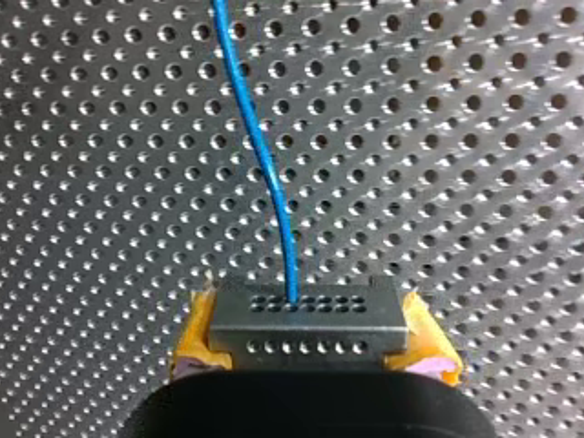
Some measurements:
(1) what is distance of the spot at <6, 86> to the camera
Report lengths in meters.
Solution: 0.339 m
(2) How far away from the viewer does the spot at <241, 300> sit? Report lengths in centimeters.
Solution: 12.2 cm
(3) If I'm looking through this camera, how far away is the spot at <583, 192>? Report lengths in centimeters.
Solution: 28.8 cm
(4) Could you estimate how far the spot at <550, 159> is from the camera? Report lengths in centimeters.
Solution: 28.5 cm
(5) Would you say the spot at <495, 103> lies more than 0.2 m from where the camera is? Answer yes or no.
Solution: yes
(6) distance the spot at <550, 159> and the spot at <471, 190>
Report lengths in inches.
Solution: 1.6 in
